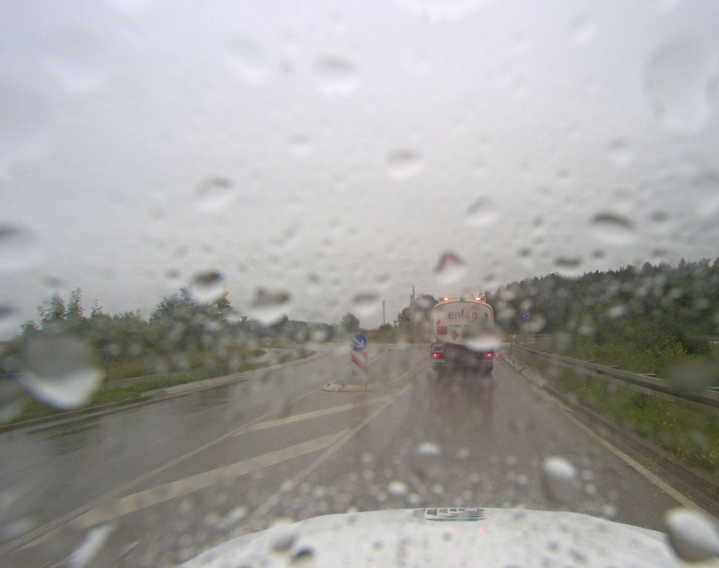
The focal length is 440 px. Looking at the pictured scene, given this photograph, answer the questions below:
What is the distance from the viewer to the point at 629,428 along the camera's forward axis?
5.75 metres

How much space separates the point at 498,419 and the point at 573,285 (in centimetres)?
6624

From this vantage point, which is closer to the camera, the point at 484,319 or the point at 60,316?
the point at 484,319

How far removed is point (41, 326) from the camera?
21100mm

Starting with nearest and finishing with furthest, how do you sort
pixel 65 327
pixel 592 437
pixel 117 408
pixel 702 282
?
pixel 592 437 → pixel 117 408 → pixel 65 327 → pixel 702 282

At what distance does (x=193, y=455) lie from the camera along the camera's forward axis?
6.40m

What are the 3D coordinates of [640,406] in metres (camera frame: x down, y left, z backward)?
(2.10, -4.97, -6.94)

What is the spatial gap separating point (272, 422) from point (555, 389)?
7.16 meters

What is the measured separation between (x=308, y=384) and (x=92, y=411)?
5189 mm

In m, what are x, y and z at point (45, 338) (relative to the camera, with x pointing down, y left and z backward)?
(2.37, 12.57, -20.76)

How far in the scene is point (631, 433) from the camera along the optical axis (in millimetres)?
5527

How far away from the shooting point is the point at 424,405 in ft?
44.2

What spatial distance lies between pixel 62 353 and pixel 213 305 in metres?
17.2

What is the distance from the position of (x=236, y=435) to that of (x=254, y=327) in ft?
216

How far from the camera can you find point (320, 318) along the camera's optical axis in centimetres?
1416

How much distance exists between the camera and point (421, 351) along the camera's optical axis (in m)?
16.7

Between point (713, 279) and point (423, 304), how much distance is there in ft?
225

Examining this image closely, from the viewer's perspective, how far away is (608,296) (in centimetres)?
6591

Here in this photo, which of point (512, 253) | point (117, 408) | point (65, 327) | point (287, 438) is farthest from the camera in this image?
point (65, 327)

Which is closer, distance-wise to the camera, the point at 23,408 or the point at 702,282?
the point at 23,408

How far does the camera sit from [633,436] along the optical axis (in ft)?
17.6

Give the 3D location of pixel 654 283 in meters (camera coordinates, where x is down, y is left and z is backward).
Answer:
(-0.29, -27.81, -38.04)

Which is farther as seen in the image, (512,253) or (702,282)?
(702,282)
